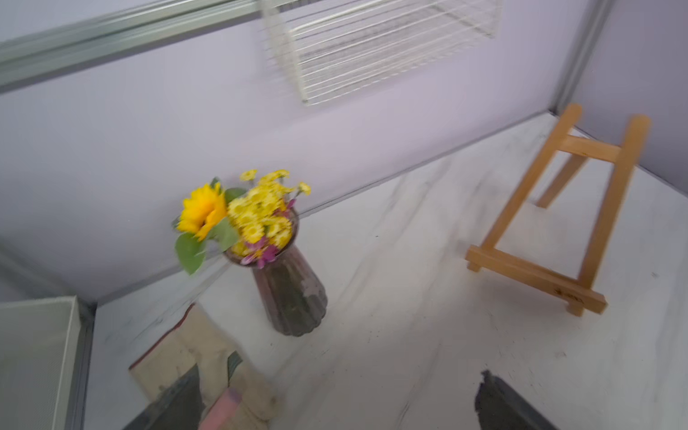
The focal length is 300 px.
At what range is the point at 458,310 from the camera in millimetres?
499

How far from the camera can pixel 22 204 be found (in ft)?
1.496

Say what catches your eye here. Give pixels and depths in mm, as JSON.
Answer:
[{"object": "easel", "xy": [574, 217], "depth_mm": 587}, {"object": "beige glove", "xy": [207, 362], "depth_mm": 477}]

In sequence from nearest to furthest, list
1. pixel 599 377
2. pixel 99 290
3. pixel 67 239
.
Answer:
1. pixel 599 377
2. pixel 67 239
3. pixel 99 290

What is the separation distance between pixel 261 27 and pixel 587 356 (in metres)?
0.645

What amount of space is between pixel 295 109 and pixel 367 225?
255 millimetres

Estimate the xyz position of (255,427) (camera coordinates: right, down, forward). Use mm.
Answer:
(-123, 274, 415)

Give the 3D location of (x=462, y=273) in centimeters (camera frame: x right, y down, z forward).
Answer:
(21.1, 9.8, 54.1)

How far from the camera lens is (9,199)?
44.6 centimetres

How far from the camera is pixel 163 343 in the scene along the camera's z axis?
0.511 m

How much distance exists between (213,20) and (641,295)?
0.731 meters

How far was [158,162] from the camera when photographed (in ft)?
1.640

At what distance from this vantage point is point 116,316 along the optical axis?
567mm

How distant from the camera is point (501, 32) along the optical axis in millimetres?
612

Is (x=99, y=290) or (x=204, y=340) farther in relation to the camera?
(x=99, y=290)

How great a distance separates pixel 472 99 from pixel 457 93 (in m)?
0.056

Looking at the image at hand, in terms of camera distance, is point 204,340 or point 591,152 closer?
point 591,152

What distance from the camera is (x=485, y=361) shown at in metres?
0.447
